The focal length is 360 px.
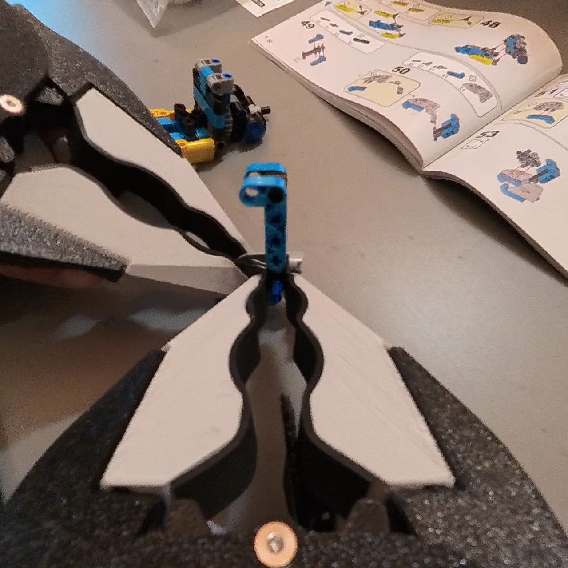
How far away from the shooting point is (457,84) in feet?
0.771

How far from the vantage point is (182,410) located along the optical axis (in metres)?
0.075

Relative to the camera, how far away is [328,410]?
0.247 ft

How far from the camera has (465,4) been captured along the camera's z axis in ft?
1.012

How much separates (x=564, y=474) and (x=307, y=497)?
10.6cm

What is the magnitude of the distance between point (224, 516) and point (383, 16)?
36.1cm

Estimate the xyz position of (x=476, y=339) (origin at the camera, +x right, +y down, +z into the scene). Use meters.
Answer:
(0.093, 0.029, 0.173)

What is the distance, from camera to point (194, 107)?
9.86 inches

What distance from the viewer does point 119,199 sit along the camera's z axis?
166 mm

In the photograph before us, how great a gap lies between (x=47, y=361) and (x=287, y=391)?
0.127 meters

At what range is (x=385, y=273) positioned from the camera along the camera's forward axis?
0.640ft

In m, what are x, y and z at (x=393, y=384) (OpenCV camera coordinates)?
(0.025, 0.024, 0.082)

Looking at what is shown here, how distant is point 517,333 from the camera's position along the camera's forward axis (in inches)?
6.83

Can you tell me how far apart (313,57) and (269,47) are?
0.038m

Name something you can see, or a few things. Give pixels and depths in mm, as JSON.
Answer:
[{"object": "blue L-shaped beam", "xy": [271, 221], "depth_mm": 128}, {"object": "open instruction booklet", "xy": [500, 129], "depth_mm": 226}]
